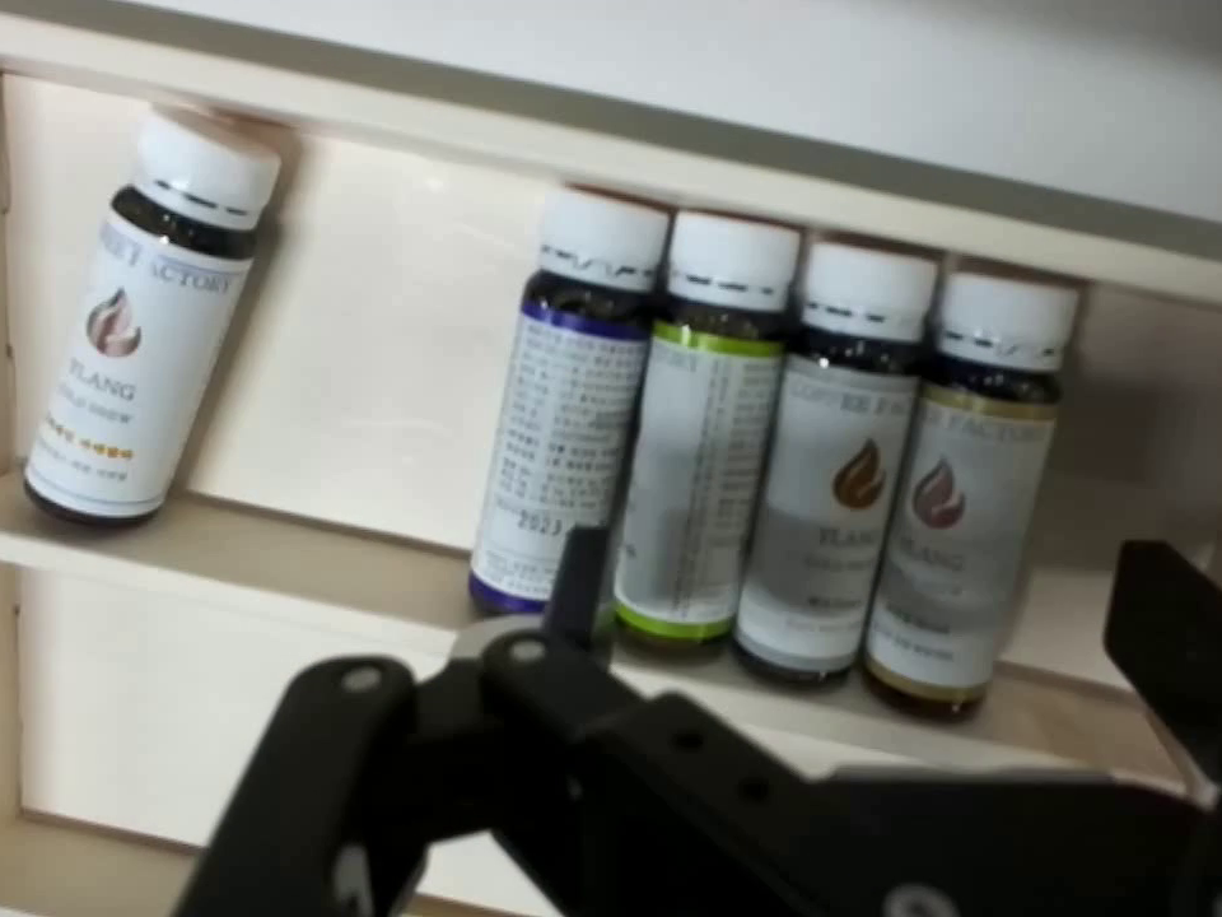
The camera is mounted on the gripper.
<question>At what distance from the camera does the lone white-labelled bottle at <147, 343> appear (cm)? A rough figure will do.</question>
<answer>17 cm</answer>
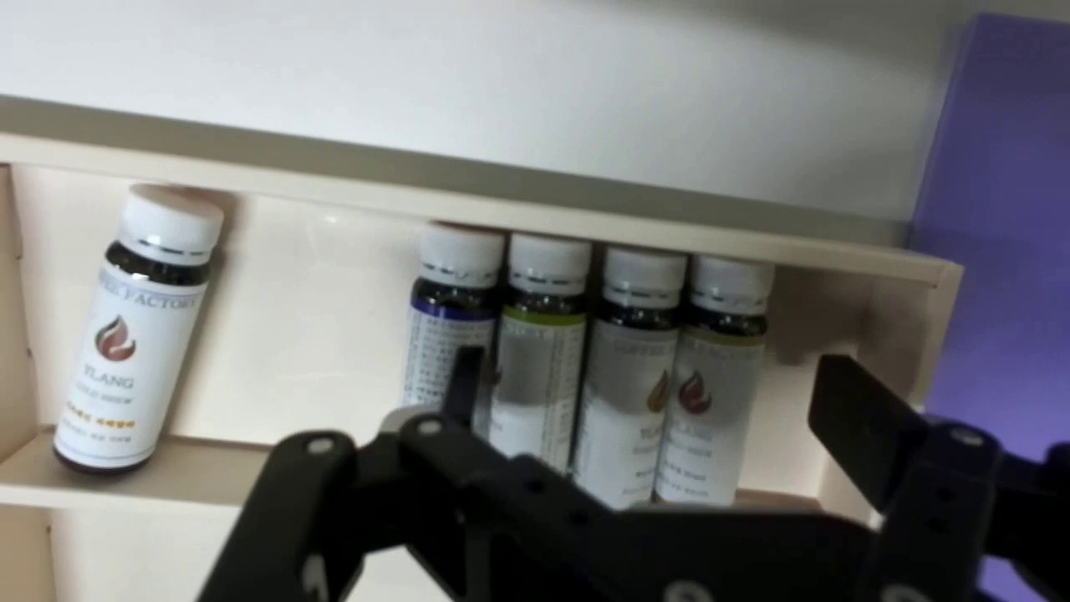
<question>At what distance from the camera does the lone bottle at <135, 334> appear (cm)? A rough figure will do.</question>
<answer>16 cm</answer>
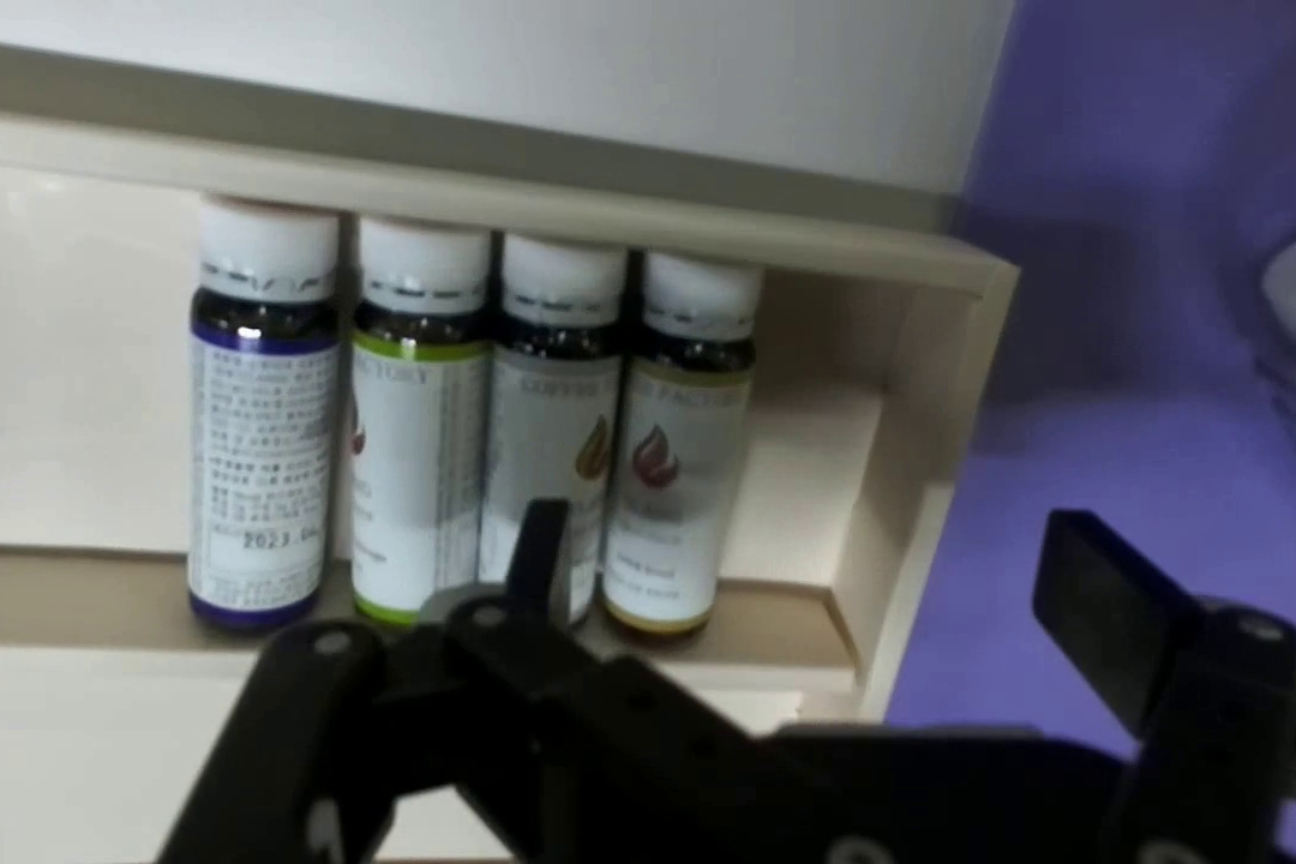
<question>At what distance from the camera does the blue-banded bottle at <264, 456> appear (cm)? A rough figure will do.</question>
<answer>16 cm</answer>
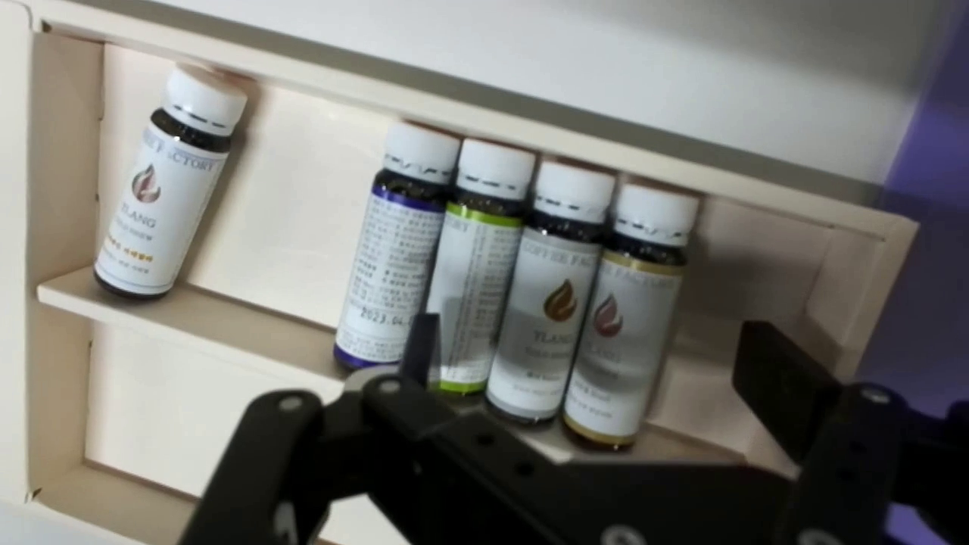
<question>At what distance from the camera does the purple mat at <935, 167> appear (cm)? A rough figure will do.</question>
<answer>16 cm</answer>
